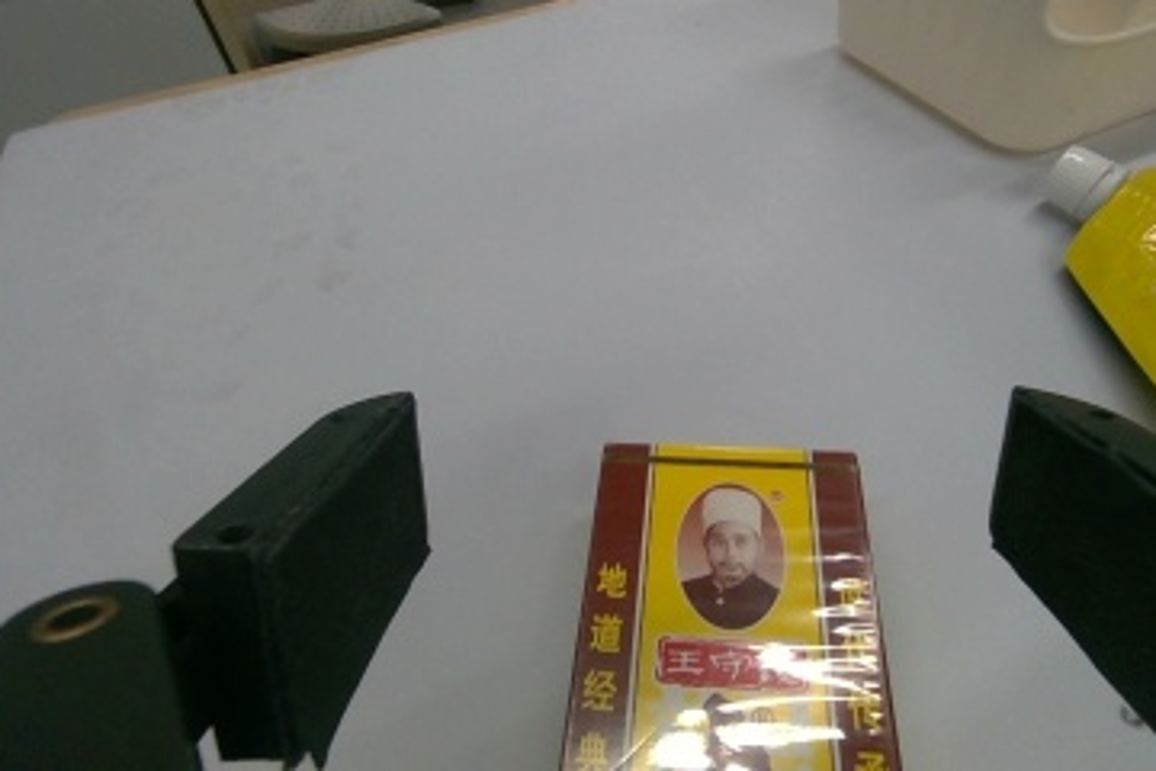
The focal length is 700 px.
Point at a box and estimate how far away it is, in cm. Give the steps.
Location: (727, 647)
Endpoints: (582, 607), (875, 607)
Apparent size = 875 - 582 = 293 px
Real size ≈ 5.7 cm
Depth = focal length × real size / apparent size = 700 × 5.7 / 293 = 13.6 cm
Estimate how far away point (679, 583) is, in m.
0.140
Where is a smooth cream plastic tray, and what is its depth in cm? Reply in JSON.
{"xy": [1038, 72], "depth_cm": 24.5}
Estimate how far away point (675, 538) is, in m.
0.147
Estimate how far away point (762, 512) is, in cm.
15.0
